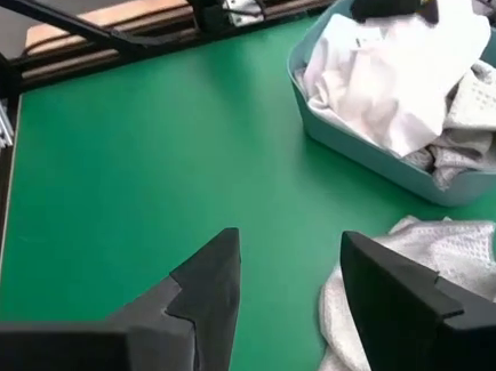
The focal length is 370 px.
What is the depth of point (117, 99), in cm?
61.4
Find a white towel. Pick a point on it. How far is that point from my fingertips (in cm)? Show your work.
Where the fingertips would meet: at (291, 244), depth ≈ 10.9 cm
White towel: at (390, 63), depth ≈ 40.3 cm
Forward = object depth - fingertip depth = 40.3 - 10.9 = 29.4 cm
Right of the fingertips ≈ 13.7 cm
Down from the fingertips ≈ -14.8 cm
Total distance = √(forward² + right² + down²) = √(29.4² + 13.7² + (-14.8)²) = 35.7 cm
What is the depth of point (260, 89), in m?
0.583
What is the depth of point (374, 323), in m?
0.081
